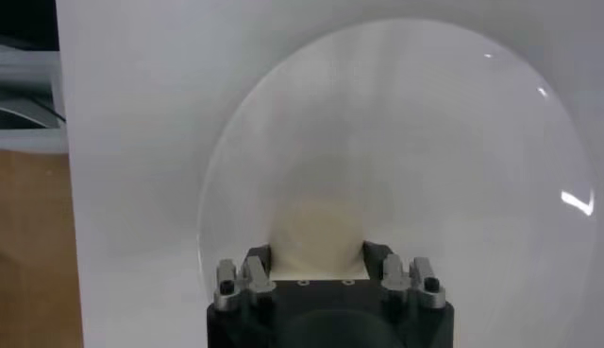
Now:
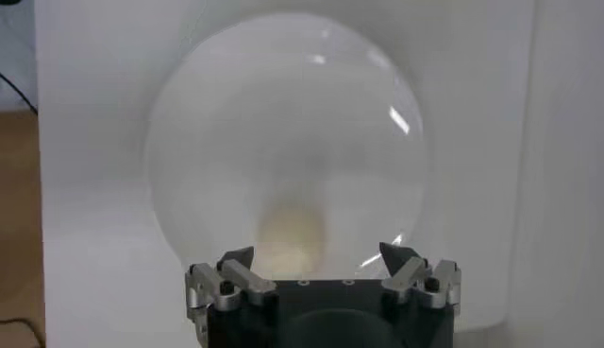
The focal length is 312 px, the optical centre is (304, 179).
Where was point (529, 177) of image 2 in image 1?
out of view
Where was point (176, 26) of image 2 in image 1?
[230, 57]
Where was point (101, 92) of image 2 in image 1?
[142, 153]
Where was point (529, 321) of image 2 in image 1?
out of view
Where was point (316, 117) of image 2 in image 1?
[422, 160]
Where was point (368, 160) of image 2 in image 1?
[499, 213]
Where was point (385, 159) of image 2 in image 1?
[526, 210]
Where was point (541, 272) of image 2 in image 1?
out of view
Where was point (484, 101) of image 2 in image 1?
out of view
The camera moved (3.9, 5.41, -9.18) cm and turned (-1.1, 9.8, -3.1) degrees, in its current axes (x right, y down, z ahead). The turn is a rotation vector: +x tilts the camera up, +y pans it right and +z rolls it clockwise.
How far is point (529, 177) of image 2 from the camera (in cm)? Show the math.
Match in image 1: out of view, so can't triangulate
Estimated depth ≈ 44.4 cm
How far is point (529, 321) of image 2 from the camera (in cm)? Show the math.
Match in image 1: out of view, so can't triangulate
Estimated depth ≈ 44.6 cm
